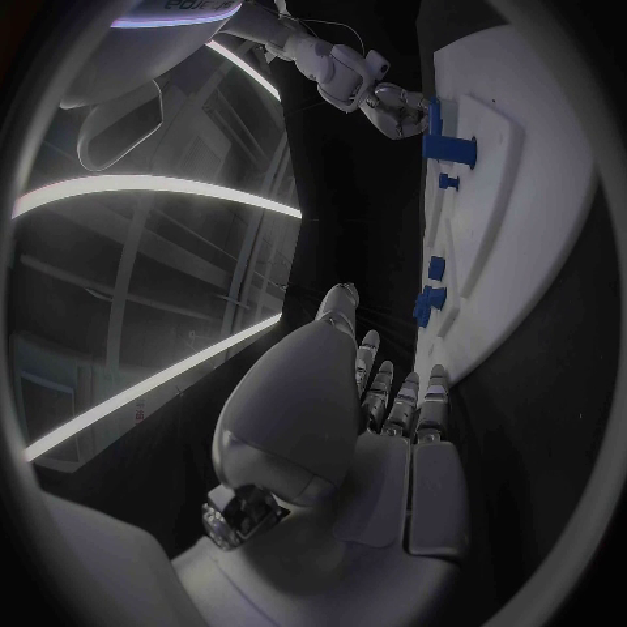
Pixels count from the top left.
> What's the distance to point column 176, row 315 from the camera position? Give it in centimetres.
The camera is 183.8 centimetres from point column 176, row 315.
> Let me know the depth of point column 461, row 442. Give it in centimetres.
Approximately 7.5 centimetres.
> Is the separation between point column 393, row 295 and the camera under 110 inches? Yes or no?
yes
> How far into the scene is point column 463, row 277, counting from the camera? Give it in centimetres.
Somewhere near 9.7 centimetres.
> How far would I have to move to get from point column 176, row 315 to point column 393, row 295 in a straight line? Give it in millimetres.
My estimate is 2380 millimetres.
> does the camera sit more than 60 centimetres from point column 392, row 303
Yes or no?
yes
